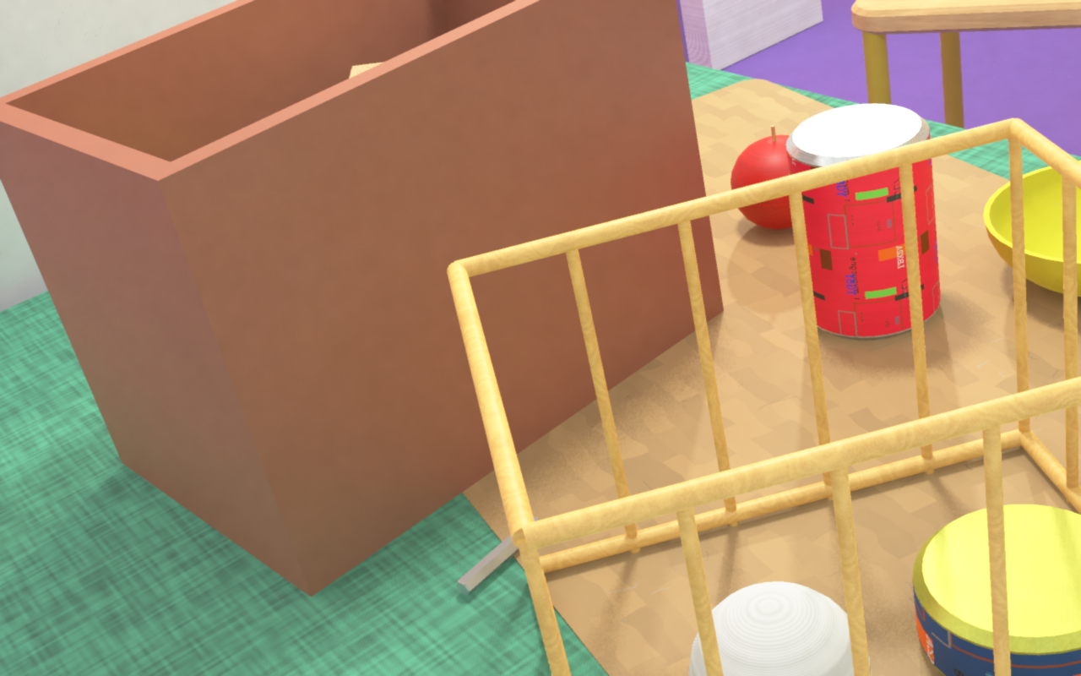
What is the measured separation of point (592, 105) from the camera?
707 millimetres

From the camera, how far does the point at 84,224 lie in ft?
2.143

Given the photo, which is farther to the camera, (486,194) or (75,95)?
(75,95)

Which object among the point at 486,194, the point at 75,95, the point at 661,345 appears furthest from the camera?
the point at 661,345

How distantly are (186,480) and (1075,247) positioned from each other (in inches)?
17.60

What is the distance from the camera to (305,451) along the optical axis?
64.3 cm

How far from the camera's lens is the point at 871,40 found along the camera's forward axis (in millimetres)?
1664

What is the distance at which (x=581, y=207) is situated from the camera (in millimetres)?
720

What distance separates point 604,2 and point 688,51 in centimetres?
224.4

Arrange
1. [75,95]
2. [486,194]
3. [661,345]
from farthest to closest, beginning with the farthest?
[661,345], [75,95], [486,194]

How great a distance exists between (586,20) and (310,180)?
0.565 ft

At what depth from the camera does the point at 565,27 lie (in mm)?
681

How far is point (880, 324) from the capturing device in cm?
75.1

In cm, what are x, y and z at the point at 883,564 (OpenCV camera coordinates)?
(14.9, 9.8, 60.8)

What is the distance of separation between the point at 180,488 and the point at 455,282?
0.270 metres

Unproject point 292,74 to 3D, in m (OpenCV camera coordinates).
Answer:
(-0.142, -0.151, 0.802)

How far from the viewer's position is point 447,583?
0.657m

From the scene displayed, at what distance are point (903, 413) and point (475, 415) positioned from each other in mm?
215

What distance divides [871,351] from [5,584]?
1.551 feet

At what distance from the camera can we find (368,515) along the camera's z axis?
26.70 inches

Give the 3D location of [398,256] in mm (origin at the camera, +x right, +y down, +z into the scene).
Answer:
(-66, -38, 649)

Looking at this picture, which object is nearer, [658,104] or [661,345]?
[658,104]

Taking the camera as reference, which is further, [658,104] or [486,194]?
[658,104]
